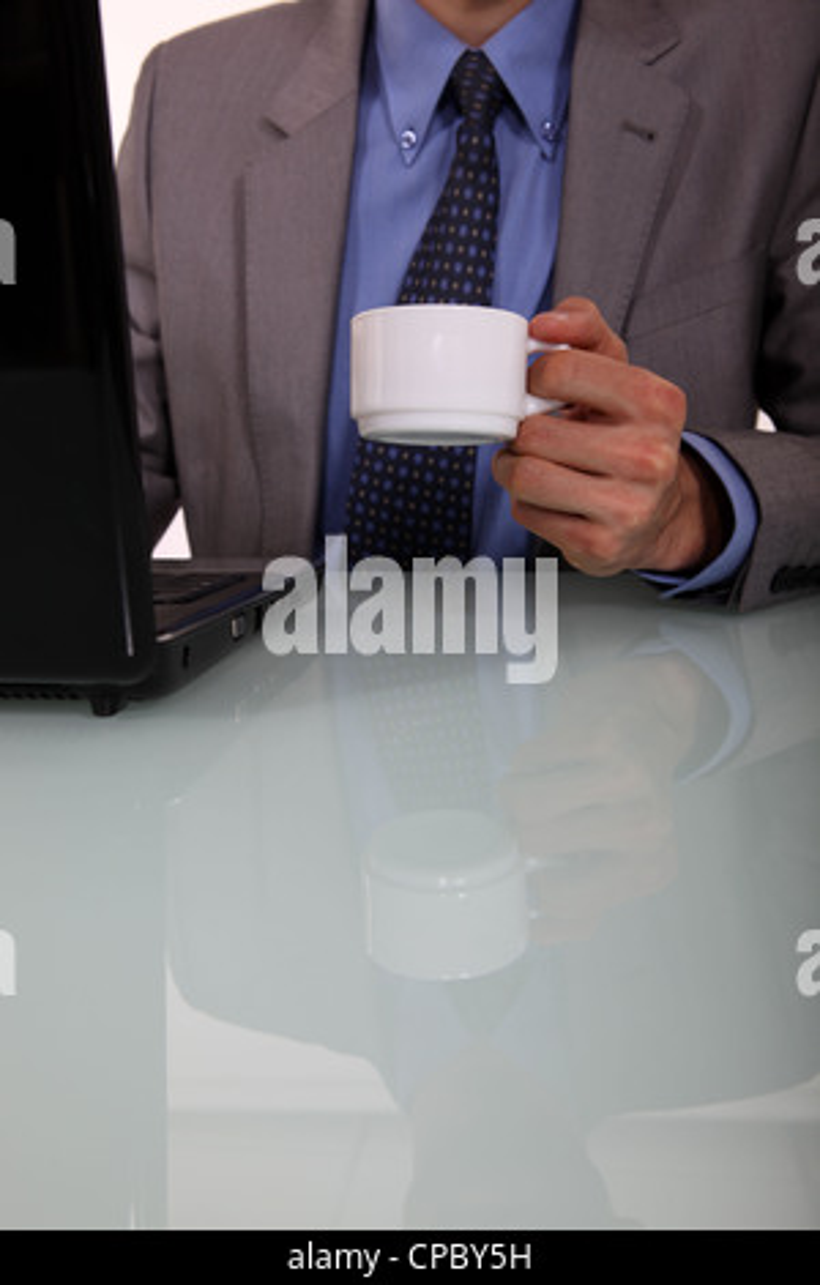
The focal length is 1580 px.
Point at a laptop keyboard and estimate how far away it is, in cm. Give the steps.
Position in the image: (189, 586)
Opposite edges: (154, 591), (244, 578)
Apparent span = √((244 - 154)² + (591 - 578)²) = 91 px
True span ≈ 4.2 cm
Distance = focal length · true span / apparent span = 1580 · 4.2 / 91 = 72.9 cm
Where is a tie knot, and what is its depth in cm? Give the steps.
Position in the image: (479, 88)
Opposite edges: (471, 50), (487, 127)
Apparent span = √((487 - 471)² + (127 - 50)²) = 79 px
True span ≈ 5.1 cm
Distance = focal length · true span / apparent span = 1580 · 5.1 / 79 = 102.0 cm
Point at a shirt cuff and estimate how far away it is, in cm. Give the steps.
Position in the image: (739, 534)
Opposite edges: (703, 594), (731, 460)
Apparent span = √((731 - 703)² + (594 - 460)²) = 137 px
True span ≈ 7.0 cm
Distance = focal length · true span / apparent span = 1580 · 7.0 / 137 = 80.7 cm
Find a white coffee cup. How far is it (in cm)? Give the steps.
Position in the image: (444, 375)
Opposite edges: (351, 373), (558, 403)
Apparent span = √((558 - 351)² + (403 - 373)²) = 209 px
True span ≈ 9.0 cm
Distance = focal length · true span / apparent span = 1580 · 9.0 / 209 = 68.0 cm
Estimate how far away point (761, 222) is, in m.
1.014
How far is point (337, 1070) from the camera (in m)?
0.453
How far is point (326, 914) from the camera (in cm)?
50.0
